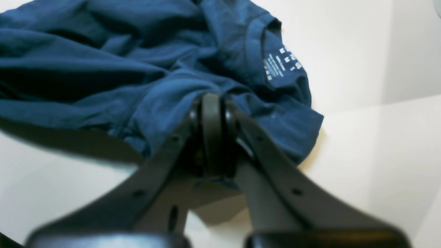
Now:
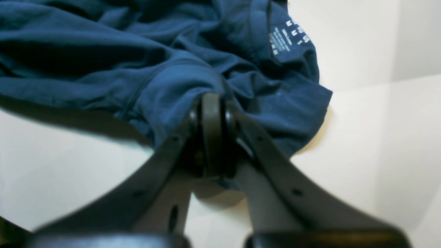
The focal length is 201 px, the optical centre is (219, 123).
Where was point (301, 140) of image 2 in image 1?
[294, 160]
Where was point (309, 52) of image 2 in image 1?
[302, 78]
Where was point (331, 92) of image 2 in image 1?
[322, 116]
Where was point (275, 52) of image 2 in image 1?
[269, 77]
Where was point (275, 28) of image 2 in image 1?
[269, 55]
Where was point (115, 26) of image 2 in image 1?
[117, 52]
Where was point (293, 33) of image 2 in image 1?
[286, 59]
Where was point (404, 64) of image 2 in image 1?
[391, 88]
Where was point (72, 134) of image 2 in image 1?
[71, 157]
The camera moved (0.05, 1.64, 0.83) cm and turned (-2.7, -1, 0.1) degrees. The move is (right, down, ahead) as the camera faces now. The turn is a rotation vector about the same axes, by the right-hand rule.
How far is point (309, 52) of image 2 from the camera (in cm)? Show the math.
In image 1: (302, 78)
Lens distortion: small
Corrected for the turn = (302, 78) rotated by (2.7, 1, -0.1) degrees = (307, 67)
Parallax in y = 67 - 52 = 15 px
Pixels from centre = 67 - 123 = -56 px
Depth = (focal length * move down - pixels from centre * move ahead) / parallax = (201 * 1.64 - (-56) * 0.83) / 15 = (329.64 - (-46.48)) / 15 = 376.12 / 15 = 25.1 cm
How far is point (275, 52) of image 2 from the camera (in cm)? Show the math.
In image 1: (269, 77)
Lens distortion: small
Corrected for the turn = (269, 77) rotated by (2.7, 1, -0.1) degrees = (273, 67)
Parallax in y = 67 - 52 = 15 px
Pixels from centre = 67 - 123 = -56 px
Depth = (focal length * move down - pixels from centre * move ahead) / parallax = (201 * 1.64 - (-56) * 0.83) / 15 = (329.64 - (-46.48)) / 15 = 376.12 / 15 = 25.1 cm
